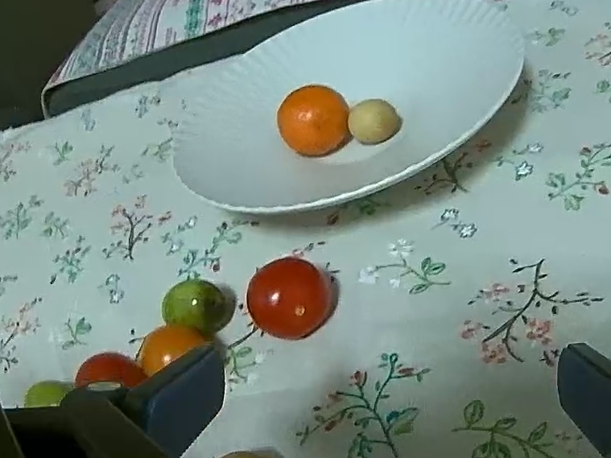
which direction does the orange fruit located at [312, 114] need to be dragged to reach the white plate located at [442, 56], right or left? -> Right.
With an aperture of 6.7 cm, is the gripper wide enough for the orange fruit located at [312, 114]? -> Yes.
